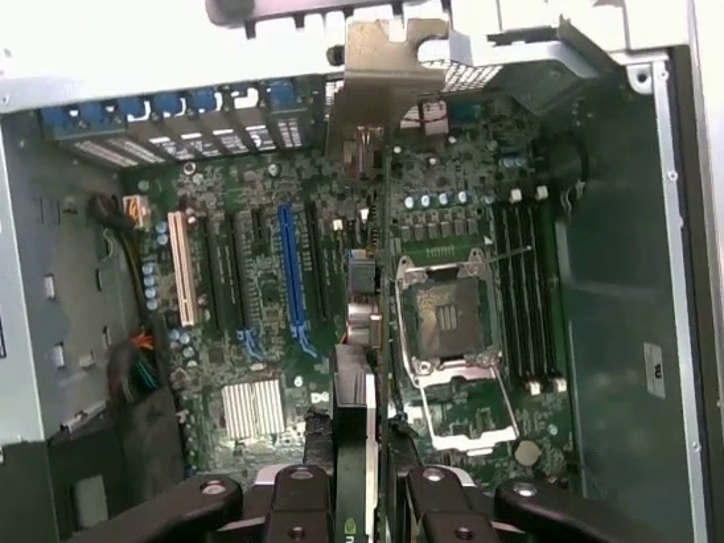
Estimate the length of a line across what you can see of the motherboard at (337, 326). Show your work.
True size ≈ 31.3 cm
Endpoints: (159, 361), (558, 283)
Apparent size = √((558 − 159)² + (361 − 283)²) = 407 px
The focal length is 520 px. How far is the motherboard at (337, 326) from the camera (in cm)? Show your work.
Depth = focal length × true size ÷ apparent size = 520 × 31.3 ÷ 407 = 40.0 cm
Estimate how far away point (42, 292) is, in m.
0.28
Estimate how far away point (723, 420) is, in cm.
25.7
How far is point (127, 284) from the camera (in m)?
0.39
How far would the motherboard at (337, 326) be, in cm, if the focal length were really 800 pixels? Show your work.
Depth = focal length × true size ÷ apparent size = 800 × 31.3 ÷ 407 = 61.5 cm
